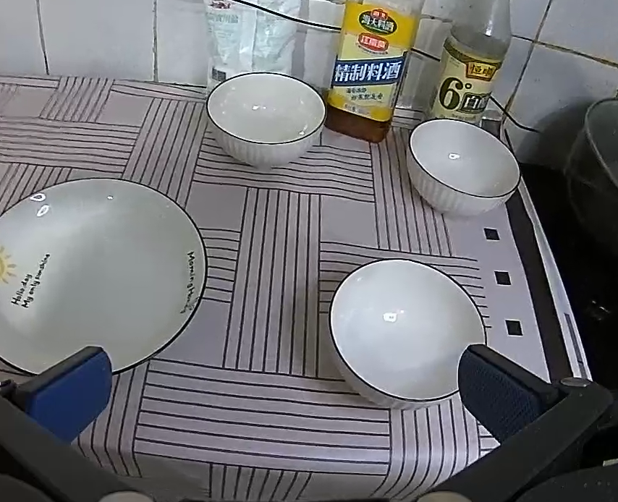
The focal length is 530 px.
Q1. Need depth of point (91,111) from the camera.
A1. 572 mm.

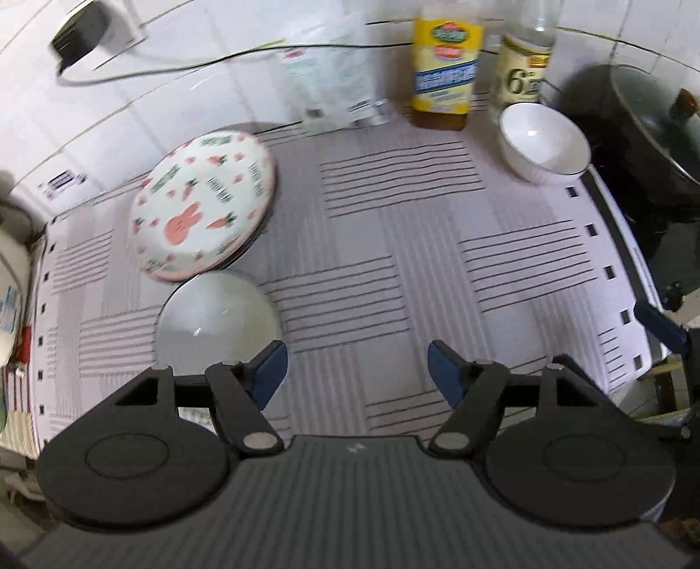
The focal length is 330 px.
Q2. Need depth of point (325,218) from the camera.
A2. 354 mm.

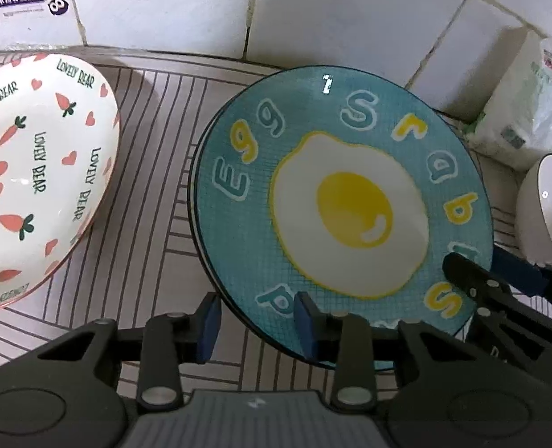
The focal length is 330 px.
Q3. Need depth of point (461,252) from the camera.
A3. 197 mm.

